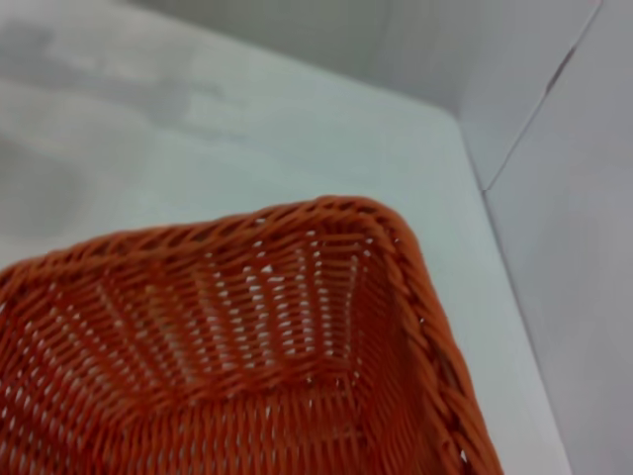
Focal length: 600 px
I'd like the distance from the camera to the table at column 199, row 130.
0.588 meters.

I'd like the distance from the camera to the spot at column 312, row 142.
0.638 meters.

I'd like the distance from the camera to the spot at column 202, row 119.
0.604 meters.

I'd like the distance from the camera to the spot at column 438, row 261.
0.543 meters.

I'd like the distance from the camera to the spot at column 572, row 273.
0.460 meters.

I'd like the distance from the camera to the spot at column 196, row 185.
0.518 meters.

